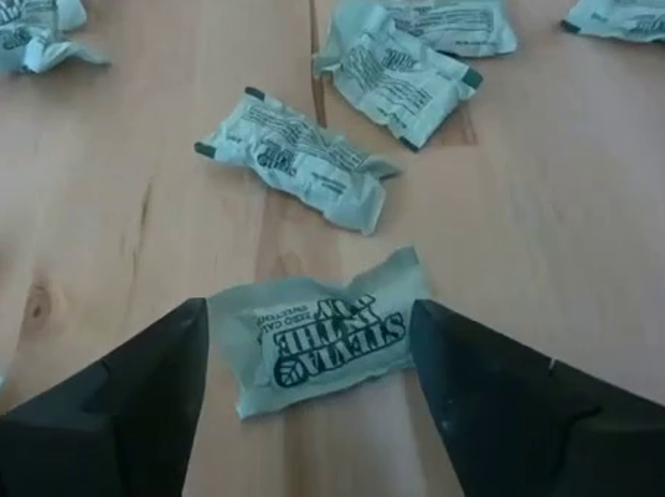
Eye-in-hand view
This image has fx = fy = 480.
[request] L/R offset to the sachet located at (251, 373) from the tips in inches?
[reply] 0.6 to the left
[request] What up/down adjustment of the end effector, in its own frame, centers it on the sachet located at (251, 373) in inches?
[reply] 0.5 down
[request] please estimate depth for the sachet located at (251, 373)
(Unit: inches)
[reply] 4.4
